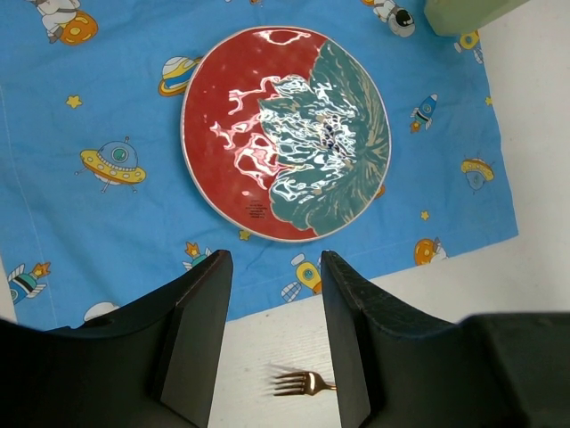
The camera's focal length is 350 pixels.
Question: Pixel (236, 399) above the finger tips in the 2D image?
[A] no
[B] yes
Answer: A

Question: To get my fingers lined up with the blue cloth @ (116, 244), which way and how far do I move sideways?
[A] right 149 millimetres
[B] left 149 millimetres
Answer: B

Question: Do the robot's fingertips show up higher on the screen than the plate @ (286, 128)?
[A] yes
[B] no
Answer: B

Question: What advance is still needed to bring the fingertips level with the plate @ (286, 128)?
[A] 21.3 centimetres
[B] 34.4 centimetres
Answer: A

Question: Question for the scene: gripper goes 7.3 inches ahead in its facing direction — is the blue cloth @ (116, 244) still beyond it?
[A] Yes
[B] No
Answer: B

